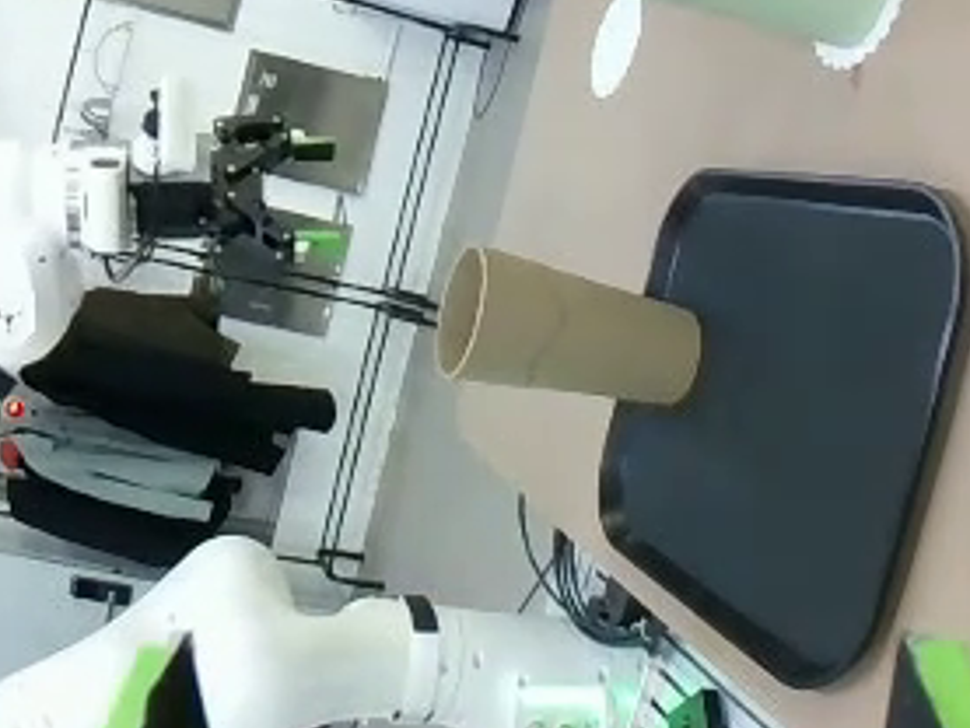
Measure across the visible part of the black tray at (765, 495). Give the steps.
True size ≈ 26.5 cm
Edges: (723, 631), (840, 180)
Apparent size = √((840 - 723)² + (631 - 180)²) = 466 px
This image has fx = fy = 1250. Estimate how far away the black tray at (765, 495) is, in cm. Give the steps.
Distance from the camera = focal length × true size / apparent size = 1250 × 26.5 / 466 = 71.1 cm
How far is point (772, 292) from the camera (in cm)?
73.7
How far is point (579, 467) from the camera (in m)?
0.96
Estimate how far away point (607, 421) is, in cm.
92.8
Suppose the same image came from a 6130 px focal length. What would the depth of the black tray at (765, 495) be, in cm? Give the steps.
Distance from the camera = focal length × true size / apparent size = 6130 × 26.5 / 466 = 348.6 cm
